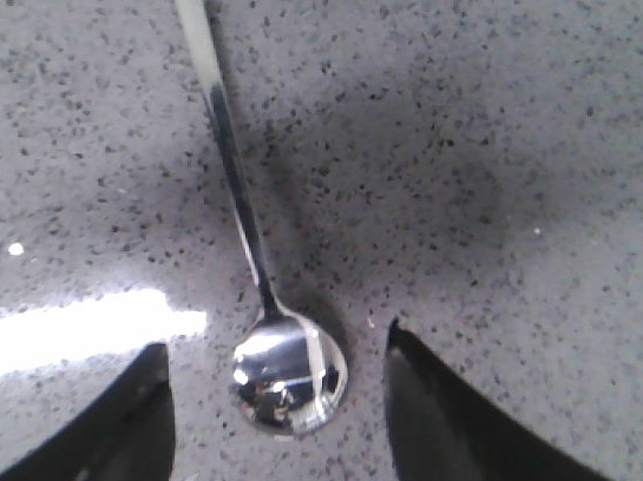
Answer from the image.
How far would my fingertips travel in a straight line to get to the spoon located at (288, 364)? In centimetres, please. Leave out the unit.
7.1

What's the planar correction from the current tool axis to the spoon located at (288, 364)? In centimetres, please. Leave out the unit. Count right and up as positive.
0.3, -3.8

